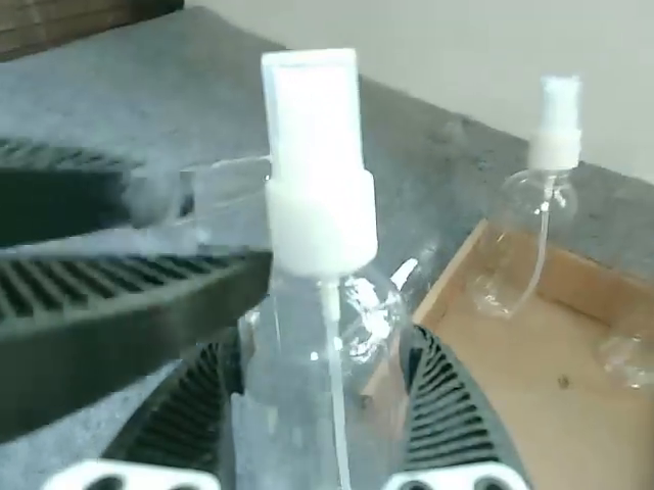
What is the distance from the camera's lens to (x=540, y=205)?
240mm

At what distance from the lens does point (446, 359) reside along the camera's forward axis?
110 millimetres

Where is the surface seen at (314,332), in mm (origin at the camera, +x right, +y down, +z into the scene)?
(-6, 20, 108)

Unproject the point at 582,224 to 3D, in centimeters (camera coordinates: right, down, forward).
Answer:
(18.8, -1.6, 35.6)

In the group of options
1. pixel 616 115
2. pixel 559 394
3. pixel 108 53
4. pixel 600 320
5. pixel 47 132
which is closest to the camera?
pixel 559 394

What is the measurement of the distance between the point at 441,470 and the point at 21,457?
237 millimetres

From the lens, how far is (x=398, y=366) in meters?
0.115

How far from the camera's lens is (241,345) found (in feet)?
0.362

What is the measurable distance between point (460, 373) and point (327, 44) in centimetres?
50.3

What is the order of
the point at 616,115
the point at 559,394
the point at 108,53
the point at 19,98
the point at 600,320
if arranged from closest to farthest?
the point at 559,394, the point at 600,320, the point at 616,115, the point at 19,98, the point at 108,53

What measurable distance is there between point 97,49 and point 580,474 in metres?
0.632

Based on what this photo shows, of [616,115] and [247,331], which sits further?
[616,115]

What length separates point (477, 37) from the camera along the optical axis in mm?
417

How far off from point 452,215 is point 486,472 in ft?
0.973

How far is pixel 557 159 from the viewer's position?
0.220m

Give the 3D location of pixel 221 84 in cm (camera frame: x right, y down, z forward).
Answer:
(-12.7, -17.5, 50.1)

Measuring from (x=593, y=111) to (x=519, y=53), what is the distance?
0.080 m

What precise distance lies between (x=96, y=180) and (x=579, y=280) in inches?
10.79

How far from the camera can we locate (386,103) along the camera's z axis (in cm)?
47.9

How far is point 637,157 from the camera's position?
383 mm

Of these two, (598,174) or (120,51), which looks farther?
(120,51)

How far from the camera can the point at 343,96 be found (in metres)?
0.093
